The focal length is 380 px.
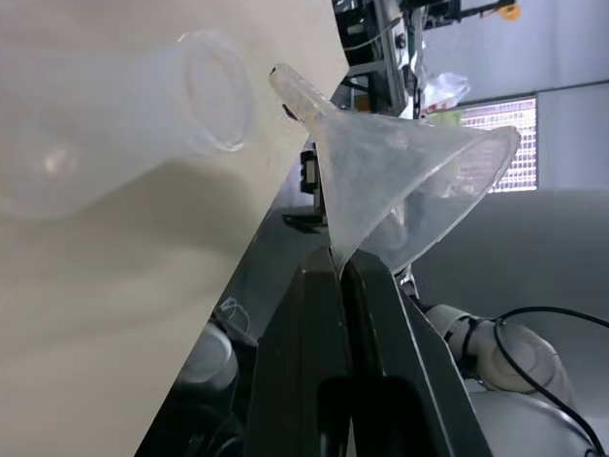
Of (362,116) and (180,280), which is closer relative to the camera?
(362,116)

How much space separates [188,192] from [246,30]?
166 mm

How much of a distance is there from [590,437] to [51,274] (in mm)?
397

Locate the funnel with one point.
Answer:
(402, 180)

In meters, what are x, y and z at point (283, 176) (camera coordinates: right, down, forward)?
(-0.022, -0.056, 0.408)

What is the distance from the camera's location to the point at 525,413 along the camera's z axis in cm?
30.0

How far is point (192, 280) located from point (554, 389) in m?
0.315

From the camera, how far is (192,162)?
0.905 ft

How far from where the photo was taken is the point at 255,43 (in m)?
0.351

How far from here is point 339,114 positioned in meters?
0.114

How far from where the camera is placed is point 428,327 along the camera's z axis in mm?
66

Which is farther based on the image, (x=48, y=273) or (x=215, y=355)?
(x=215, y=355)

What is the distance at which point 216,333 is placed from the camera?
22.46 inches

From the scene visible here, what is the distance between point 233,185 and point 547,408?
31.7cm

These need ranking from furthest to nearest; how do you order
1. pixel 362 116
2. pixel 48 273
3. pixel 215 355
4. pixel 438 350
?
pixel 215 355
pixel 48 273
pixel 362 116
pixel 438 350

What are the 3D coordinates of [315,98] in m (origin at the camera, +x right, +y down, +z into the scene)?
(0.004, -0.042, 0.123)

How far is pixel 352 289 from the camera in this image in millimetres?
72

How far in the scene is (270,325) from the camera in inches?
2.59
